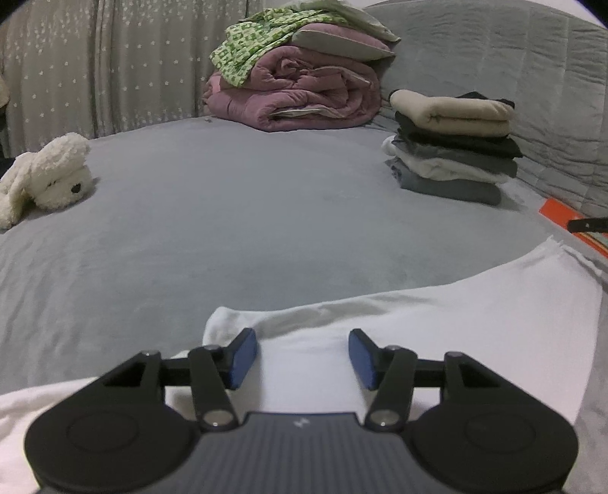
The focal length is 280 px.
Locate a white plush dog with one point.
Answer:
(46, 175)

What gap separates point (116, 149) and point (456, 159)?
34.79 inches

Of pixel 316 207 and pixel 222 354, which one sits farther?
pixel 316 207

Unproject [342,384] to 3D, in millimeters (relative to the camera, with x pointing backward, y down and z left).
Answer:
(-139, 61, -21)

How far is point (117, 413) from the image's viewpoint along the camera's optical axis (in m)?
0.05

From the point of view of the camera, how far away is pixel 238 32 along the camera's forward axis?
33.03 inches

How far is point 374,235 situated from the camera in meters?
0.29

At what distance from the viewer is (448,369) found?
3.12 inches

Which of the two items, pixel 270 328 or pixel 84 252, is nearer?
pixel 270 328

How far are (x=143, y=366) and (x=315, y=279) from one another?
15.7 cm

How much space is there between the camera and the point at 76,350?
14.3cm

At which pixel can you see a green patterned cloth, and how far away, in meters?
(253, 47), 0.751 meters

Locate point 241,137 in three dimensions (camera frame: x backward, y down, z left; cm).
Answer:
(-70.9, -35.3, 16.4)

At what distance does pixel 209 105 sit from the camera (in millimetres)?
1141

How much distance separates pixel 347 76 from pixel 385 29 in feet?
1.04

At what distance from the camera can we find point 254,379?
14.1 centimetres

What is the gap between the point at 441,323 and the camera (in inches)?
6.88

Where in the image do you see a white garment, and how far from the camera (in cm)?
[437, 327], 17.2 cm

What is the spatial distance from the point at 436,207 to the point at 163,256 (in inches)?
14.18

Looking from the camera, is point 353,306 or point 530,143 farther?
point 530,143
